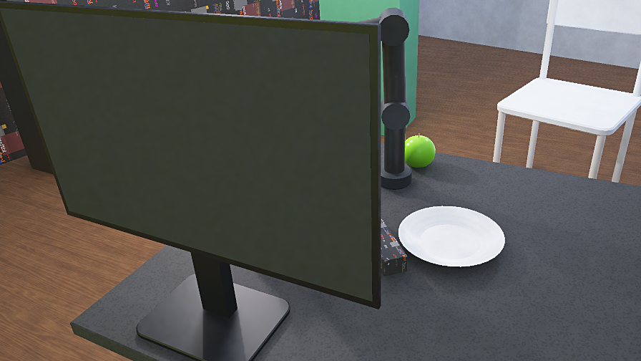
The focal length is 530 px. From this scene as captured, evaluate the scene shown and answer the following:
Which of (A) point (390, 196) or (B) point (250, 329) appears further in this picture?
(A) point (390, 196)

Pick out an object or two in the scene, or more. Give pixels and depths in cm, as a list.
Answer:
- plate (451,236): 106.5 cm
- monitor (214,152): 70.7 cm

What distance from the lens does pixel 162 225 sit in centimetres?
83.7

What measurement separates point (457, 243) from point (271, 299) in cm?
38.3

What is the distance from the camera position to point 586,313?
2.845 feet

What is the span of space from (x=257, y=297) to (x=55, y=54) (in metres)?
0.500

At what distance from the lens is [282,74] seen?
0.599 meters

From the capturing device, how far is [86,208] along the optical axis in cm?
91.7

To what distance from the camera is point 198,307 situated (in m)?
0.916

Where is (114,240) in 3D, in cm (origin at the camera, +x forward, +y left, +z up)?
(226.3, 87.9, -25.4)

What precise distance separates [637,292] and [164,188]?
799 millimetres

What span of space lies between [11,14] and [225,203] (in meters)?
0.417

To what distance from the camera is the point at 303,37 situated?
1.851ft

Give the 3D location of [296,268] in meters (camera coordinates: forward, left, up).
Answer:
(0.739, 0.033, -0.123)

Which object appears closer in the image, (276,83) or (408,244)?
(276,83)

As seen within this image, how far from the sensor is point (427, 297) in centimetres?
92.0

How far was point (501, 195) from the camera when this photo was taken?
1.192m

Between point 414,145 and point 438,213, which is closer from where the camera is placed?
point 438,213
